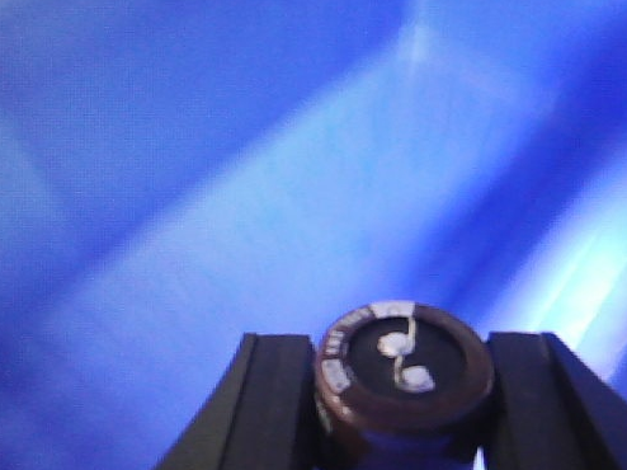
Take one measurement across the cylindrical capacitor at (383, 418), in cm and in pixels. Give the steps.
Physical size ≈ 2.3 cm
Opposite edges: (320, 417), (481, 420)
Size in the image = √((481 - 320)² + (420 - 417)²) = 161 px
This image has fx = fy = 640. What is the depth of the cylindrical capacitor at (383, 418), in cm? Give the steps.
Distance = focal length × physical size / size in the image = 640 × 2.3 / 161 = 9.1 cm
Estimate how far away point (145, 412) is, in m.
0.27
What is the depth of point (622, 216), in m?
0.38
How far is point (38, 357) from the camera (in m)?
0.28
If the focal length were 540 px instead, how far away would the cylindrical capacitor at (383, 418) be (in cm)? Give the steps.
Distance = focal length × physical size / size in the image = 540 × 2.3 / 161 = 7.7 cm
